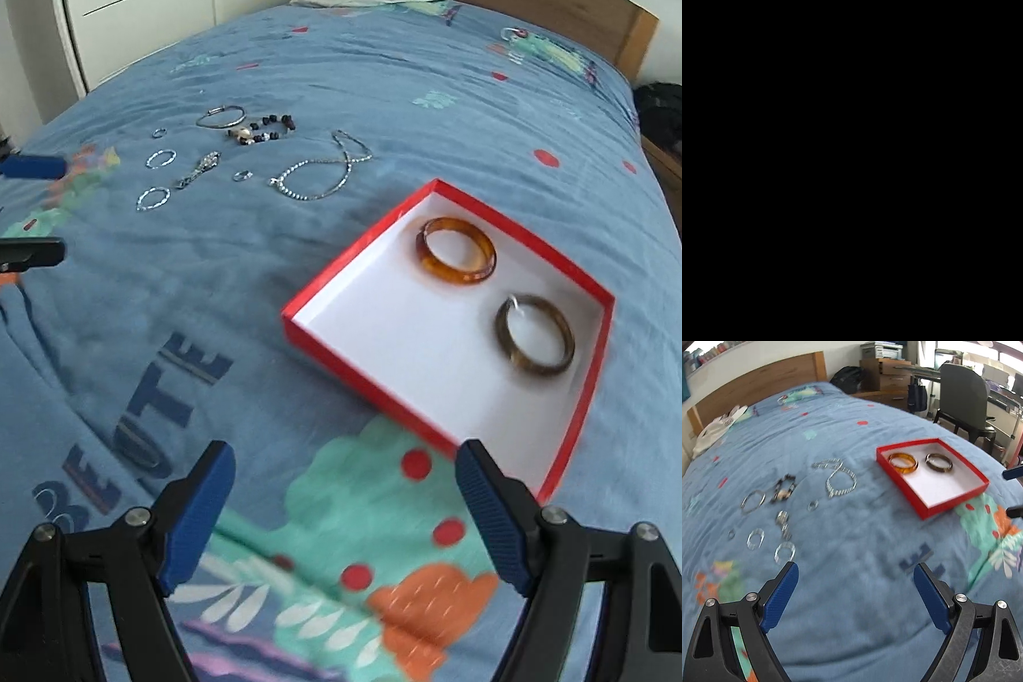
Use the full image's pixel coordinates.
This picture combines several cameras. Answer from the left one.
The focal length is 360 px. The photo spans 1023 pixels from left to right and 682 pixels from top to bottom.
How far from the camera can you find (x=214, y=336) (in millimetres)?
254

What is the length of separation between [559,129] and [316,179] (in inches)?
20.34

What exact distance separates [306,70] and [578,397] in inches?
25.16

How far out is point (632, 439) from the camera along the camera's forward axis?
214mm

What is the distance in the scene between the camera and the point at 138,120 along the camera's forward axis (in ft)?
1.362

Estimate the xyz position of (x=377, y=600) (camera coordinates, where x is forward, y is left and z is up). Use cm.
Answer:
(17.3, -2.1, -15.8)

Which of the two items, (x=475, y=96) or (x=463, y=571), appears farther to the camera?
(x=475, y=96)

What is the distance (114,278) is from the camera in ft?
0.912

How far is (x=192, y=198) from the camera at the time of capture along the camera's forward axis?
12.80 inches

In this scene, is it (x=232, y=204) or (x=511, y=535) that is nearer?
(x=511, y=535)

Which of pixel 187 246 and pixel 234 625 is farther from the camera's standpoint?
pixel 187 246

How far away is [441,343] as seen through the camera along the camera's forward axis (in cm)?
25.9

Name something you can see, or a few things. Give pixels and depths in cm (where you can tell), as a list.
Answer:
- dark bangle [535, 371]
- beaded bracelet [263, 128]
- amber bangle [458, 278]
- silver chain necklace [316, 196]
- red box [362, 247]: 26.4 cm
- thin silver bangle [212, 123]

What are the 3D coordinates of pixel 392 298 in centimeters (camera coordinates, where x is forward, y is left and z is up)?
(27.7, -4.1, 3.4)

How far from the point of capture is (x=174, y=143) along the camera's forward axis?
0.377m

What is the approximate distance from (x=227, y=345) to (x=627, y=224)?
0.520 meters

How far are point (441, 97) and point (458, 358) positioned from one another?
482 millimetres

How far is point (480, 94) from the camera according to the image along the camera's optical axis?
501mm
